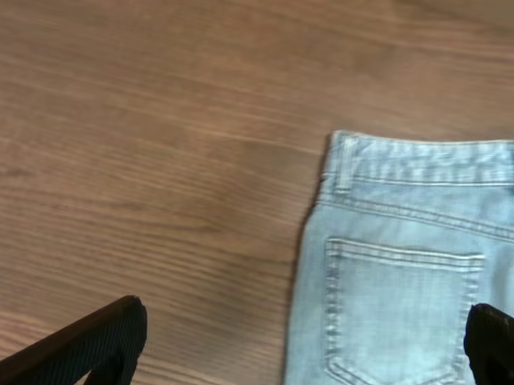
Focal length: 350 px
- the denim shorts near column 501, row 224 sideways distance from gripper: right by 17.3 cm
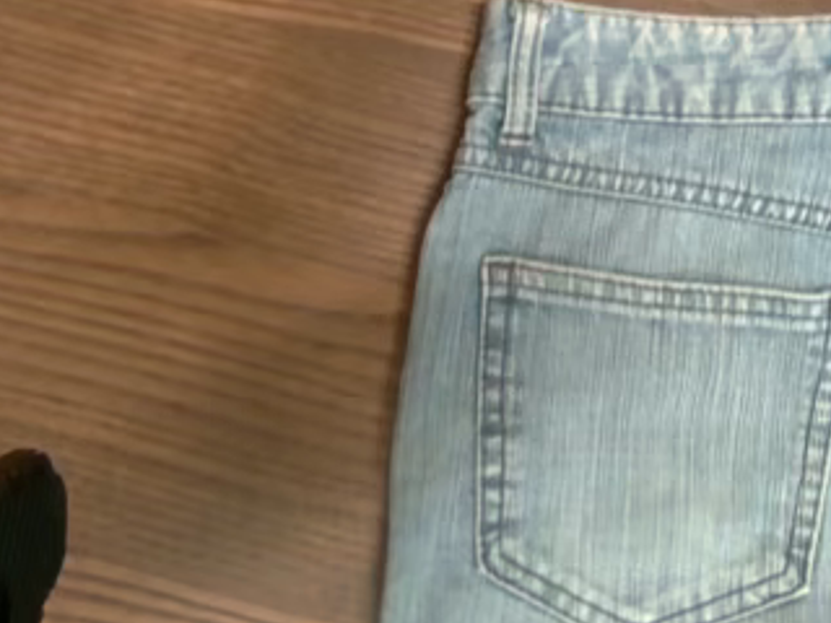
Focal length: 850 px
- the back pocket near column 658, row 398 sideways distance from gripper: right by 7.1 cm
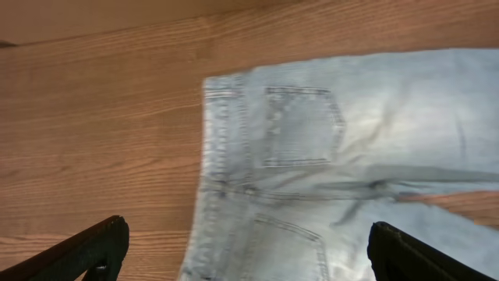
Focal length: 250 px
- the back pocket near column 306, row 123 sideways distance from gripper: right by 9.0 cm
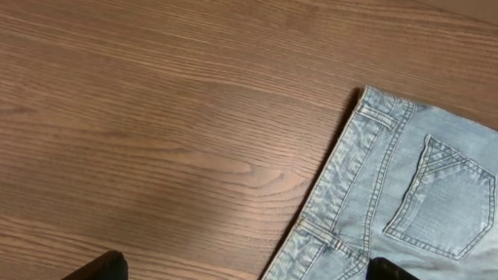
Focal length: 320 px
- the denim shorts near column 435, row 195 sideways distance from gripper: right by 23.2 cm
